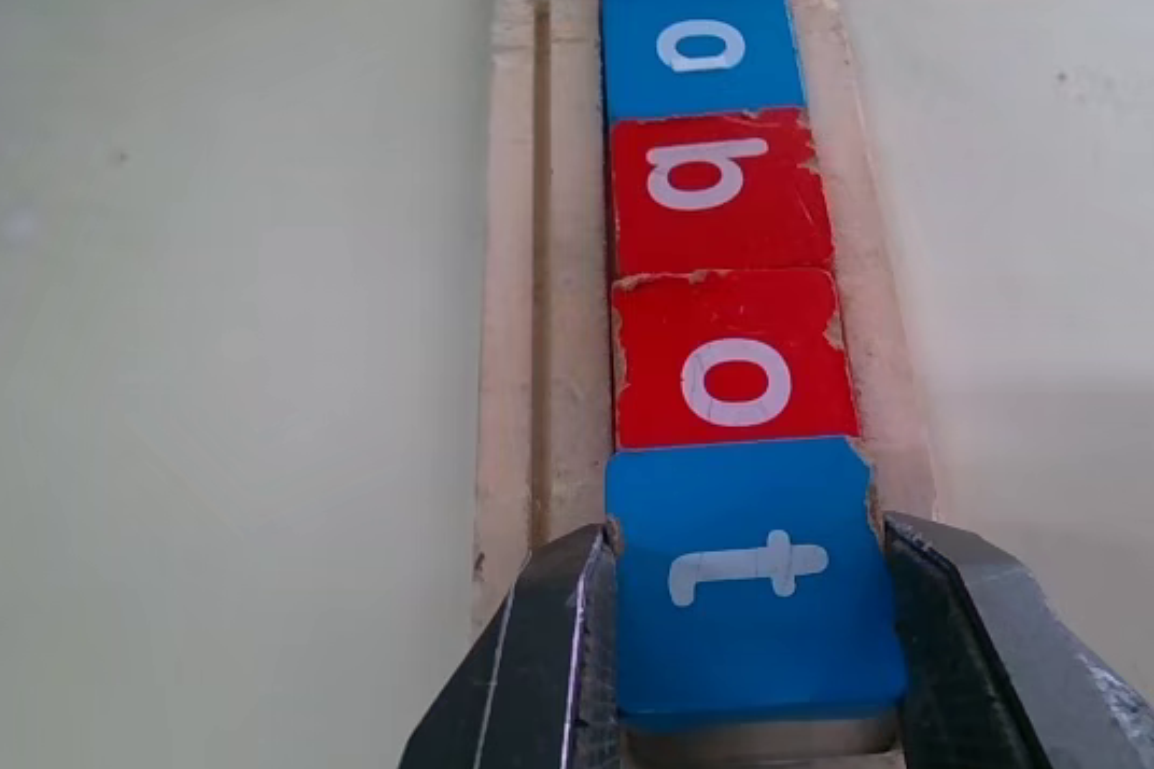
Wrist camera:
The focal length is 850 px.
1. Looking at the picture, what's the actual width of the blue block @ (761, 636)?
2.9 cm.
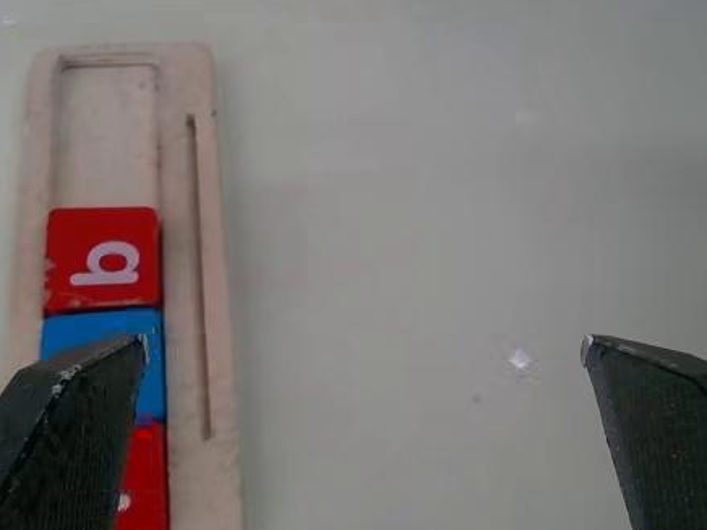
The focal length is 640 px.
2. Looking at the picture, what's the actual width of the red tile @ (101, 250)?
3.1 cm.
